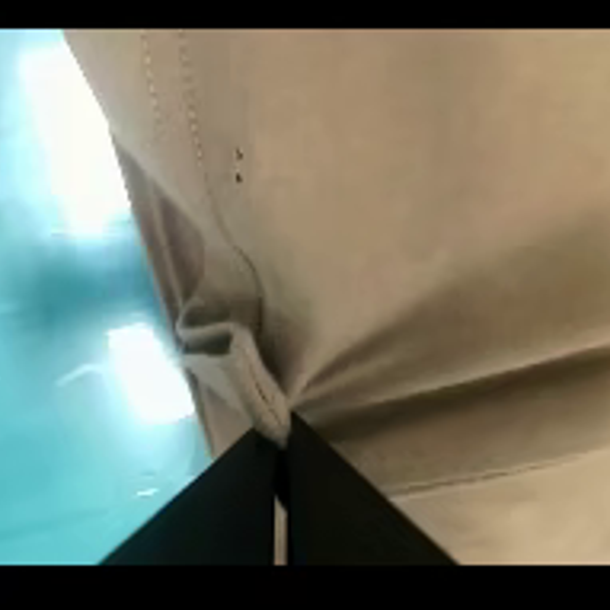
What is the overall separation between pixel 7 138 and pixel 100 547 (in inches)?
4.65

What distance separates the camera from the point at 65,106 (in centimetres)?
17.6

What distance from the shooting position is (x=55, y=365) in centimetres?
19.9

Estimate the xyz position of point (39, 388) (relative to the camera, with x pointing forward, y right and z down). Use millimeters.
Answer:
(200, -70, 22)

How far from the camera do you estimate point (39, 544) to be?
0.718 ft

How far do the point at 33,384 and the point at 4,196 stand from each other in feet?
0.17

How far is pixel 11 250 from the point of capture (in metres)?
0.19

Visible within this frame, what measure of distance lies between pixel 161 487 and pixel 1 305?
67 mm

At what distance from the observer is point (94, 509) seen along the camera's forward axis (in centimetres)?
21.6

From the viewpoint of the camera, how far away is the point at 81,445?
208mm

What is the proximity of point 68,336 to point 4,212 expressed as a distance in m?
0.04

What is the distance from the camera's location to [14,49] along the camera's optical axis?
0.562 ft

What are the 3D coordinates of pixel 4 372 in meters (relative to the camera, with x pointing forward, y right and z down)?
(0.198, -0.078, 0.018)

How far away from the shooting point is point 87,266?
0.19 metres

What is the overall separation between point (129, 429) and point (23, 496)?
0.122 ft

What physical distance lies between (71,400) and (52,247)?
0.140 feet

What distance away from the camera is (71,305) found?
0.633 feet

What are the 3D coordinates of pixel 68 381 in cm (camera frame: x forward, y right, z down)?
(20.1, -6.2, 2.0)
